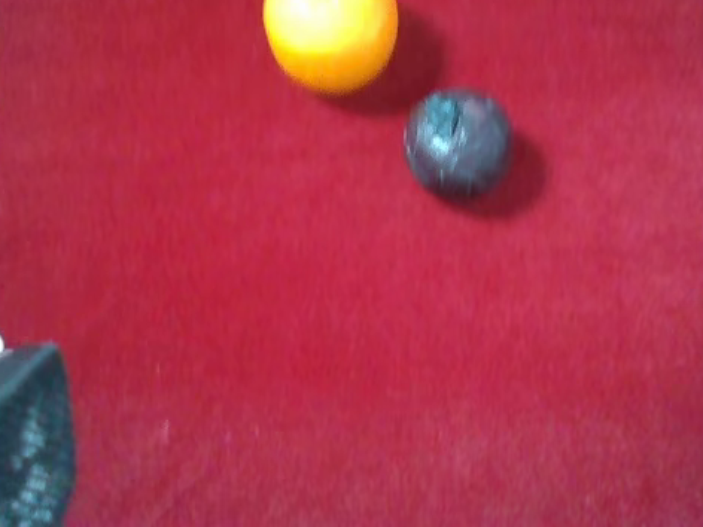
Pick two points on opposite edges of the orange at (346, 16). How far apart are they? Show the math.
Actual size ≈ 7.2 cm
Endpoints: (264, 16), (398, 16)
Apparent size = 398 − 264 = 134 px
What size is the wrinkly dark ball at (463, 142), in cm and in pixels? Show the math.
Actual size ≈ 5.5 cm
Endpoints: (404, 139), (509, 145)
Apparent size = √((509 − 404)² + (145 − 139)²) = 105 px
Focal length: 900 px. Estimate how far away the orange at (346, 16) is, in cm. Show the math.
Depth = focal length × actual size / apparent size = 900 × 7.2 / 134 = 48.4 cm
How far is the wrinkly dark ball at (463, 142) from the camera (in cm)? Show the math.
Depth = focal length × actual size / apparent size = 900 × 5.5 / 105 = 47.1 cm
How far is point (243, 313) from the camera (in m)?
0.483
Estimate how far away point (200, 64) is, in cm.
53.6
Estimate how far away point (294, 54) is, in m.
0.479
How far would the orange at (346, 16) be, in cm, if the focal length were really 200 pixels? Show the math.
Depth = focal length × actual size / apparent size = 200 × 7.2 / 134 = 10.7 cm
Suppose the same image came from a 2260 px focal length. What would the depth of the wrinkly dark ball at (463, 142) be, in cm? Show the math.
Depth = focal length × actual size / apparent size = 2260 × 5.5 / 105 = 118.4 cm
